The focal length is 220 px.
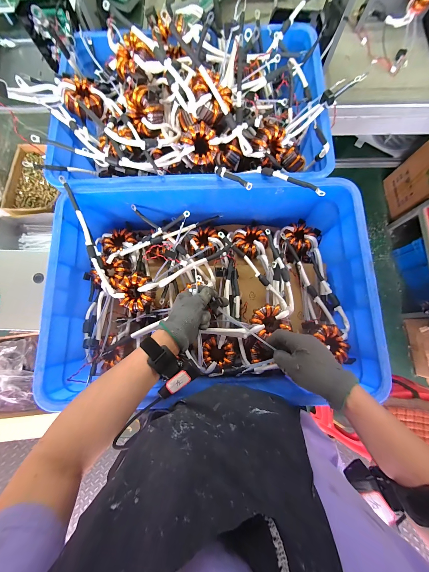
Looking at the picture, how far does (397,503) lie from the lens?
0.257 meters

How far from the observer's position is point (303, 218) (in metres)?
0.557

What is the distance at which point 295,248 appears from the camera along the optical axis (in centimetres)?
51.5

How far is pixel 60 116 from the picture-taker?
48.5 cm

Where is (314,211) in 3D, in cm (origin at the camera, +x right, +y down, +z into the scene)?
(24.6, -18.3, 53.1)

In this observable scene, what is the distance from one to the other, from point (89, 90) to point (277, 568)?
2.545 feet

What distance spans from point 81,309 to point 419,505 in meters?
0.603

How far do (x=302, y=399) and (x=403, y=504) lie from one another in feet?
0.483

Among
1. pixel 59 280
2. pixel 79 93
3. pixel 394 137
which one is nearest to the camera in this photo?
pixel 59 280

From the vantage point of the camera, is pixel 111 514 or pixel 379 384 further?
pixel 379 384

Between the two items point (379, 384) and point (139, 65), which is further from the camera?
point (139, 65)

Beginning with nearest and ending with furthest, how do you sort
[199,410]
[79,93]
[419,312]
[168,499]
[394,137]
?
1. [168,499]
2. [199,410]
3. [79,93]
4. [419,312]
5. [394,137]

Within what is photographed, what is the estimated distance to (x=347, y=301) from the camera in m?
0.456

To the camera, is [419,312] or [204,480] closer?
[204,480]

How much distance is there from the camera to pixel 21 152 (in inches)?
25.35

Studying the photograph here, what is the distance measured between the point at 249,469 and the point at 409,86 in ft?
3.802

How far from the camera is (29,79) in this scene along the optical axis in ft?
1.553

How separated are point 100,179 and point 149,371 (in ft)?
1.328

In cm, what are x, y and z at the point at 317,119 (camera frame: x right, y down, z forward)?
(22.9, -36.8, 47.8)

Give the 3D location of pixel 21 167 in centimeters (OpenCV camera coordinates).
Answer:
(-57.5, -35.2, 64.2)

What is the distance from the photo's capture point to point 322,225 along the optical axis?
1.766 feet

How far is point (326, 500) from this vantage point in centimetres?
17.6

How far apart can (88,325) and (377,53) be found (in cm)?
124.7
